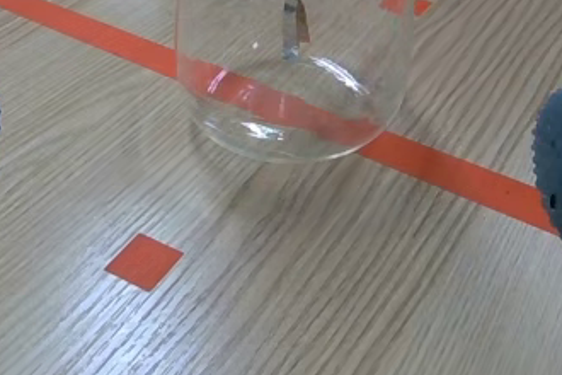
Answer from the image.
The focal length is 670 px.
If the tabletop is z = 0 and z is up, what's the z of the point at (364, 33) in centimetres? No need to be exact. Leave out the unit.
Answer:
7
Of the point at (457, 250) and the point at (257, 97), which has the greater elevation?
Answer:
point at (257, 97)
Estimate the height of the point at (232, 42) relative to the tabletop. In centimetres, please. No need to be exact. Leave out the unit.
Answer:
6
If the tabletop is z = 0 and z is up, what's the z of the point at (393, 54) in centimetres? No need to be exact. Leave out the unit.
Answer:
5
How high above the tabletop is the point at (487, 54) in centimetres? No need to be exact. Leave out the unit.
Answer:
0
